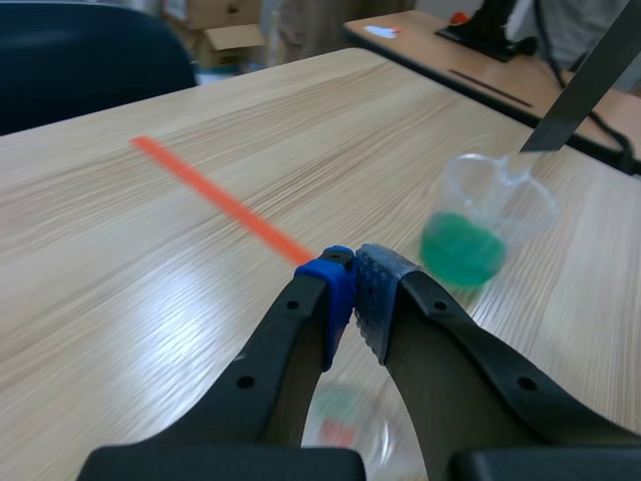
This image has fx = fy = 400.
Query: So how far away from us is point 162,73 in this picture?
Options: 171mm | 499mm | 292mm | 852mm
Result: 499mm
Query: Looking at this photo, what's the depth of point 39,305?
Options: 122mm | 261mm | 57mm | 26mm
Result: 261mm
Query: Which has the larger depth value, point 32,291 or point 229,133?
Options: point 32,291 | point 229,133
Result: point 229,133
Query: Give me the depth of point 157,317.
Options: 2691mm | 585mm | 273mm | 1255mm
Result: 273mm
